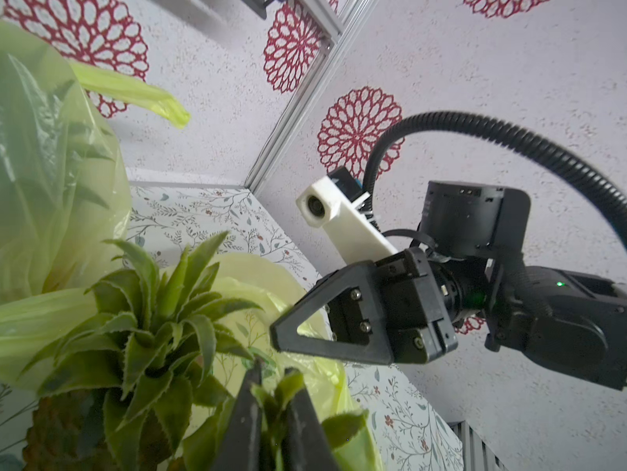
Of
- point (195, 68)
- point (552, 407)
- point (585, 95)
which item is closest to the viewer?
point (195, 68)

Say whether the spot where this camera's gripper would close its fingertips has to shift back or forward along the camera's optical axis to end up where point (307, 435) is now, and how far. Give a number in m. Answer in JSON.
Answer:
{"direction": "back", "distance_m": 0.030}

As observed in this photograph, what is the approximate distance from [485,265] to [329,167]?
500 mm

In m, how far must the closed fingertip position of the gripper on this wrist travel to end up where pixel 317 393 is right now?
0.103

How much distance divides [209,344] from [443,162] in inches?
23.13

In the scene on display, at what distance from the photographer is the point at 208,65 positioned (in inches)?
17.62

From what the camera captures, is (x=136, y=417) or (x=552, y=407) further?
(x=552, y=407)

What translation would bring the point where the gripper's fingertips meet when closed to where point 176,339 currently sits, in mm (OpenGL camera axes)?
(-52, 4, -22)

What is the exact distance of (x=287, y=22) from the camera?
51.3 cm

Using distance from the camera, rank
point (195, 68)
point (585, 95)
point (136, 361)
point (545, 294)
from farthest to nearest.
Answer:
point (585, 95) → point (195, 68) → point (545, 294) → point (136, 361)

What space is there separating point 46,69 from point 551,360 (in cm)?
37.7

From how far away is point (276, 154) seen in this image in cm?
71.7

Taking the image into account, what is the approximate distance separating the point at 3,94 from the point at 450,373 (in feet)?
2.494

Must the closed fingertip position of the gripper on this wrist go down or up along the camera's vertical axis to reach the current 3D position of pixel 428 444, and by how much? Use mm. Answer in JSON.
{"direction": "down", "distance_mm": 286}

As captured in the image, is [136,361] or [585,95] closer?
[136,361]

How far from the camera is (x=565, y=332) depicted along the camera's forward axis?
20.4 centimetres

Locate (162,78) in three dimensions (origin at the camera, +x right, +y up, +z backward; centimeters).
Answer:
(-24.9, 24.2, -40.1)

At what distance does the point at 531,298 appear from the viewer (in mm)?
218

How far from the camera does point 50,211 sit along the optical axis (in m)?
0.147

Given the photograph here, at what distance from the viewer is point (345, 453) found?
0.111 metres

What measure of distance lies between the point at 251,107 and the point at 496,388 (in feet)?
2.493

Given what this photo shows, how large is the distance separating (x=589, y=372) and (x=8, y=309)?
13.62 inches

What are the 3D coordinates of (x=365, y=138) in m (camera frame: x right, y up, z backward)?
(0.117, 0.214, -0.637)

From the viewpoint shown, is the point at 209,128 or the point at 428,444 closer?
the point at 428,444

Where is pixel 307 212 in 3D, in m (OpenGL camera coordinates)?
(-0.008, 0.018, -0.224)

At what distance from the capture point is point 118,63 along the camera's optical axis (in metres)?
0.342

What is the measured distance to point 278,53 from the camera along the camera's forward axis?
1.786 ft
